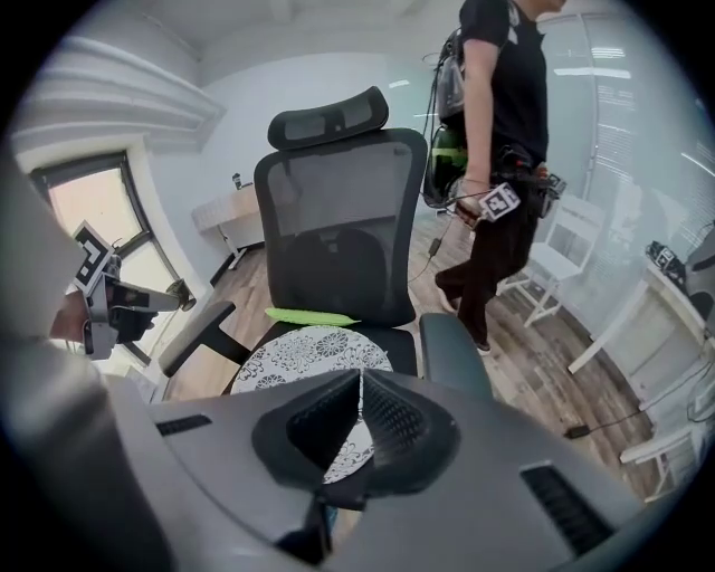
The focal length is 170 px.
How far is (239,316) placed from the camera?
122.2 cm

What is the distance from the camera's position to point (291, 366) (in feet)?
1.347

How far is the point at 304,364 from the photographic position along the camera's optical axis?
41.8 centimetres

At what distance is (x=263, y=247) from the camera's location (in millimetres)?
2267

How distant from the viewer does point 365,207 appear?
40.4 cm

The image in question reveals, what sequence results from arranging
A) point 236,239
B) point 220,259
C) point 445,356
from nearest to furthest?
1. point 445,356
2. point 220,259
3. point 236,239

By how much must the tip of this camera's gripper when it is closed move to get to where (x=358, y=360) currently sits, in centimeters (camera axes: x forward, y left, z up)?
(30.1, -0.1, -13.2)

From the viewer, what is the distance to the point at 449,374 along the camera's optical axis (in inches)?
7.41

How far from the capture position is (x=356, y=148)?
36.6cm

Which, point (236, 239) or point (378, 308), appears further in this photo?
point (236, 239)

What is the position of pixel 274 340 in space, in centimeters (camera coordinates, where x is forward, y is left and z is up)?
(46.7, 26.0, -16.0)

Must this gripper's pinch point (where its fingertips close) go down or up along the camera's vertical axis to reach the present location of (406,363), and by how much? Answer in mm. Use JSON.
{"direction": "down", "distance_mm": 140}

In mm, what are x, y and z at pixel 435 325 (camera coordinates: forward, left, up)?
(264, -125, -64)

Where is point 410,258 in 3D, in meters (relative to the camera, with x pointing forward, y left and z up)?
(1.628, -0.501, 0.285)

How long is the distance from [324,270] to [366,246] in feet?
0.469

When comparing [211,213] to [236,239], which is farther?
[236,239]

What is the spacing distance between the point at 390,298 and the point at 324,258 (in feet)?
0.716

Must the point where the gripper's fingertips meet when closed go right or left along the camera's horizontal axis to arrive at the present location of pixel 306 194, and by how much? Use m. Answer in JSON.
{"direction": "left", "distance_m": 0.142}

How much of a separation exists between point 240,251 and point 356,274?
243.3cm

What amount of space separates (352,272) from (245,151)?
2353 millimetres

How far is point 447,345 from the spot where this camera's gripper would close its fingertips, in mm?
184

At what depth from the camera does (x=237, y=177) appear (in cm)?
153.7

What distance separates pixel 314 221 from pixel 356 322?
33.6cm

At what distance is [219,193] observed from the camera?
5.345 ft

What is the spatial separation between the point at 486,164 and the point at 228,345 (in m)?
0.852

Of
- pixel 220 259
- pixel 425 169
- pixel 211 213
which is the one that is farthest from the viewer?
pixel 220 259
